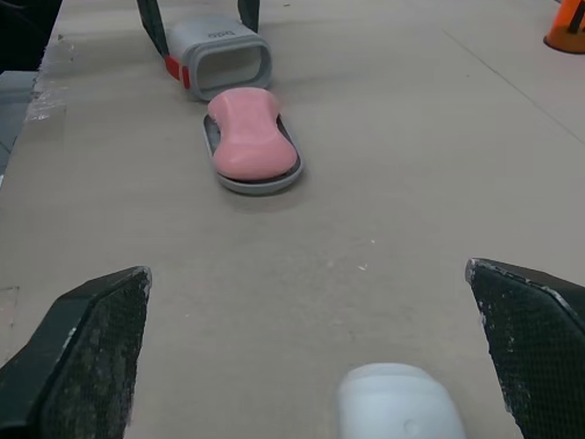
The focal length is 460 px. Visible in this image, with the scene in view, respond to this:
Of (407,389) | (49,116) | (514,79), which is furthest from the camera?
(514,79)

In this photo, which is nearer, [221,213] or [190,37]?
[221,213]

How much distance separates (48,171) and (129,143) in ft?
0.173

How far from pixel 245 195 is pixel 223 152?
0.028m

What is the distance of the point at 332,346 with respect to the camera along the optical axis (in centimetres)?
18.6

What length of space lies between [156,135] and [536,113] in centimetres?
27.7

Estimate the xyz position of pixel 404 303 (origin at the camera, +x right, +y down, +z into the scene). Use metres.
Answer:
(0.050, 0.038, 0.203)

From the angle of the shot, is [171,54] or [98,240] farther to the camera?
[171,54]

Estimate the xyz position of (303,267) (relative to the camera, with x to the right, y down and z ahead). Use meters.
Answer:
(0.005, 0.023, 0.219)

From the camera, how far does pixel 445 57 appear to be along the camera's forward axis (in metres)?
0.416

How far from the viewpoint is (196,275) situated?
213 mm

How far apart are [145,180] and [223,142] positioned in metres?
0.051

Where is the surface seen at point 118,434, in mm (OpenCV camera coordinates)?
(-30, 37, 75)

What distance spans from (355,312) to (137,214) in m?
0.128

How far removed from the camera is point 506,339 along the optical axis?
8.7cm

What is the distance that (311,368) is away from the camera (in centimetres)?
17.8

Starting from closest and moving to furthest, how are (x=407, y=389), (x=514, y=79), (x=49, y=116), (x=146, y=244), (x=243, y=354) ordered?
(x=407, y=389)
(x=243, y=354)
(x=146, y=244)
(x=49, y=116)
(x=514, y=79)

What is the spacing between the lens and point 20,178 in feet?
0.870

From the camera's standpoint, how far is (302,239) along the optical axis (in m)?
0.234

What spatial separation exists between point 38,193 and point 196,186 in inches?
3.57

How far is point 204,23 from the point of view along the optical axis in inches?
13.50

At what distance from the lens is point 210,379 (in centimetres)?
17.3

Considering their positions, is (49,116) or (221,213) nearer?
(221,213)
